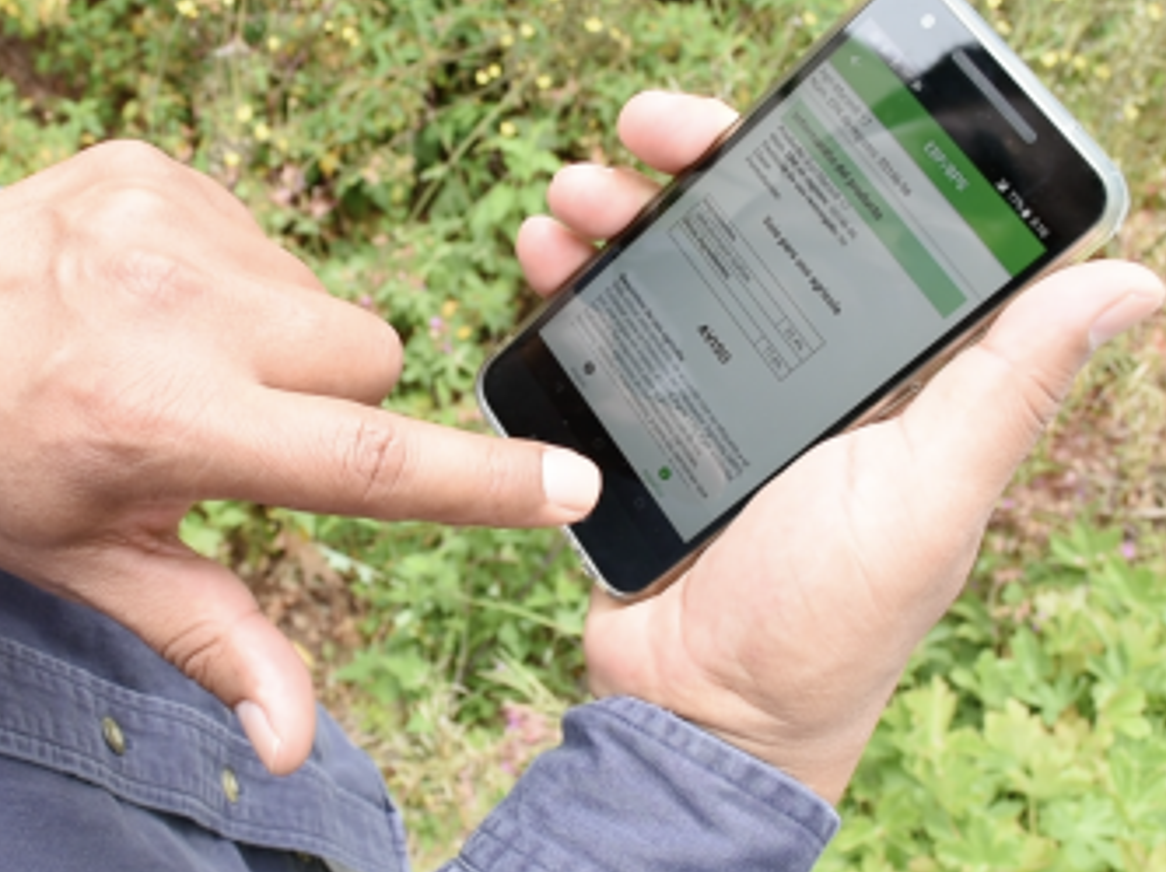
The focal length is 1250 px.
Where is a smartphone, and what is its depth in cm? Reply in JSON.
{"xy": [800, 274], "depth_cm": 26.1}
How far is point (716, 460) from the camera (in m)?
0.272
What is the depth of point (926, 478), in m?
0.224
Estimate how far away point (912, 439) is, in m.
0.229
